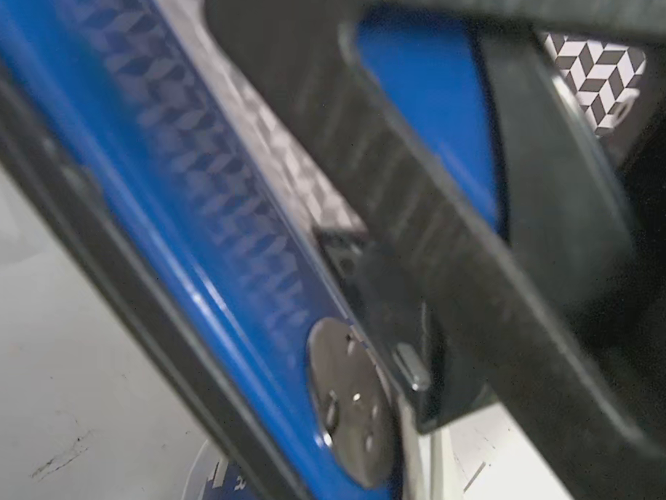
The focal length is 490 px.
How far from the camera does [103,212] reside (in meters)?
0.062

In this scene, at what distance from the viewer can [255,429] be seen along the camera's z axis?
0.070 m

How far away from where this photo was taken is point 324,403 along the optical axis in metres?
0.077

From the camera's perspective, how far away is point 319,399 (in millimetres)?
77

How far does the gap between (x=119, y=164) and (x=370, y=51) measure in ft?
0.109

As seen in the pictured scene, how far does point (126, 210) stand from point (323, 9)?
3.3 cm

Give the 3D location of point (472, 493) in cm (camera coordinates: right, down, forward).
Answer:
(10.6, 17.1, 35.2)

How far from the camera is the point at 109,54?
0.065m

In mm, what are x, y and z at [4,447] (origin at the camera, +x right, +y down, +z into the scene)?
(-195, 113, 326)

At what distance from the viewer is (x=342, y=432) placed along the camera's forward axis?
7.9cm

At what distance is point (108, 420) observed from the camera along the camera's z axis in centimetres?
34.4

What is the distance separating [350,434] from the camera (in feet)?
0.262

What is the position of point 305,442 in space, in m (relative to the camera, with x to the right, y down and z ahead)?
(-0.003, 0.027, 0.074)

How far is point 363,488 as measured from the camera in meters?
0.080
